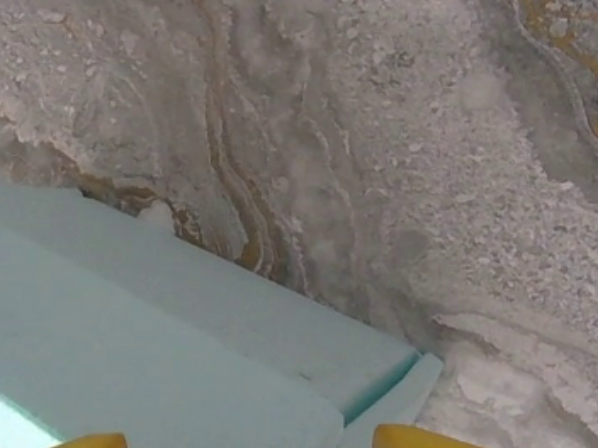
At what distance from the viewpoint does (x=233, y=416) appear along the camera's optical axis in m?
0.12

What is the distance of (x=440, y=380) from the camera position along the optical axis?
218 millimetres

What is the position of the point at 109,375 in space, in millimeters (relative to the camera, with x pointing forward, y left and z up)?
(119, 34, -28)

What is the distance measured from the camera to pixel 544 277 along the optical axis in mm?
208

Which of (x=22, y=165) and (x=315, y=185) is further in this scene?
(x=22, y=165)

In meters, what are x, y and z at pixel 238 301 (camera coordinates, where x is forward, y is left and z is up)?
(0.185, 0.017, -0.022)

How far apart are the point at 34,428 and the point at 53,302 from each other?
0.124ft

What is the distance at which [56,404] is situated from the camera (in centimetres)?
10.7

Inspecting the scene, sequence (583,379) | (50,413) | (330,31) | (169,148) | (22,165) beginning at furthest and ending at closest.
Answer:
(22,165) → (169,148) → (330,31) → (583,379) → (50,413)

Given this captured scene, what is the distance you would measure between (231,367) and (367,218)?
0.350ft

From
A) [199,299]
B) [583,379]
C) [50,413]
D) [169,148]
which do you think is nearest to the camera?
[50,413]

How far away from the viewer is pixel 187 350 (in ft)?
0.43

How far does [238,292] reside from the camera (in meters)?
0.20

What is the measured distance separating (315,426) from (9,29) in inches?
9.60

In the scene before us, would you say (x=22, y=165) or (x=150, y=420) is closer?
(x=150, y=420)

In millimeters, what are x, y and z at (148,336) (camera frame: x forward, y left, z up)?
(133, 31, -23)

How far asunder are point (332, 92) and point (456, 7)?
48 mm

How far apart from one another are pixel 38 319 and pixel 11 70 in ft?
0.64

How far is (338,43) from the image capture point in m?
0.23

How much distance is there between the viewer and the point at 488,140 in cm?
21.4

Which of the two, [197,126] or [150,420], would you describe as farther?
[197,126]

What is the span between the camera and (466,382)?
215mm

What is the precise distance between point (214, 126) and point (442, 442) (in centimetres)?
18.0
